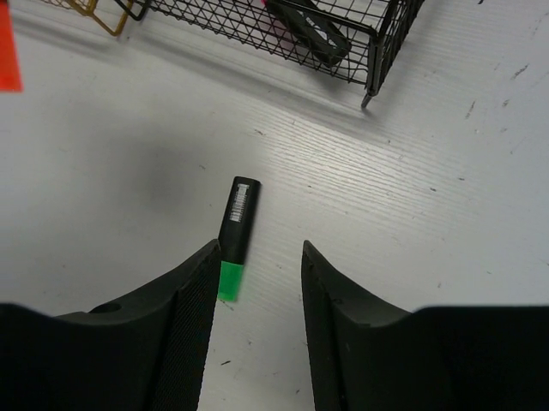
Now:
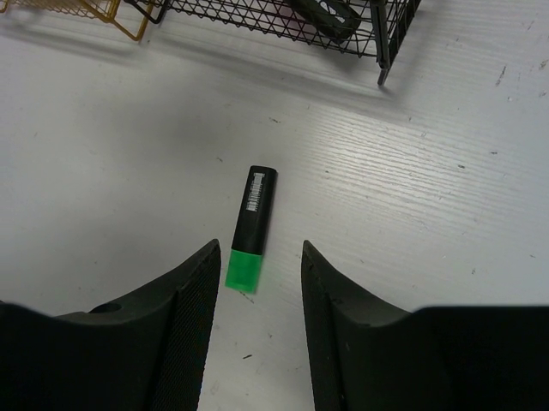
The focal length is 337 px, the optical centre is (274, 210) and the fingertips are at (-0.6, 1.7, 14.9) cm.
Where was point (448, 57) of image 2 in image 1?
[425, 88]
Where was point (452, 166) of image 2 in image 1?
[425, 188]
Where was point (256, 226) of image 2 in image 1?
[239, 237]
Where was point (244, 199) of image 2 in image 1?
[227, 208]
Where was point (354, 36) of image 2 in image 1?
[346, 63]
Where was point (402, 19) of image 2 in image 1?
[391, 51]
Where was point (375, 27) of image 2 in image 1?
[370, 62]
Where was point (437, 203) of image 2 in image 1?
[410, 221]
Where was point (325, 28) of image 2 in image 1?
[320, 54]
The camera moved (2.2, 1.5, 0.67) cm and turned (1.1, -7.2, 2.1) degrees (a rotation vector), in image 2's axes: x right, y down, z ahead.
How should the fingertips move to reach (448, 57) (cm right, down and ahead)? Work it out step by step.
In image 1: (425, 88)
Lens distortion: small
Corrected for the turn = (425, 88) rotated by (-1.1, 7.2, -2.1) degrees = (473, 81)
Disparity in x = 473 - 448 = 25 px
Pixels from centre = 473 - 274 = 199 px
Depth = (focal length × move right - pixels from centre × move ahead) / disparity = (337 × 2.2 - 199 × 0.67) / 25 = (741.4 - 133.33) / 25 = 608.07 / 25 = 24.3 cm
Right of the camera ≈ 12.7 cm
Down from the camera ≈ -11.2 cm
Offset = (right, down, depth) - fingertips = (12.7, -11.2, 24.3) - (-0.6, 1.7, 14.9) = (13.3, -12.9, 9.4) cm
Would closing now pinch that exact spot? no
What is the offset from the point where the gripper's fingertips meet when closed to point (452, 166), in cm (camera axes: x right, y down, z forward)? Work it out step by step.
In image 1: (425, 188)
Lens distortion: small
Corrected for the turn = (425, 188) rotated by (-1.1, 7.2, -2.1) degrees = (478, 187)
Disparity in x = 478 - 452 = 26 px
Pixels from centre = 478 - 274 = 204 px
Depth = (focal length × move right - pixels from centre × move ahead) / disparity = (337 × 2.2 - 204 × 0.67) / 26 = (741.4 - 136.68) / 26 = 604.72 / 26 = 23.3 cm
Right of the camera ≈ 12.5 cm
Down from the camera ≈ -3.1 cm
Offset = (right, down, depth) - fingertips = (12.5, -3.1, 23.3) - (-0.6, 1.7, 14.9) = (13.1, -4.8, 8.4) cm
Would closing now pinch that exact spot? no
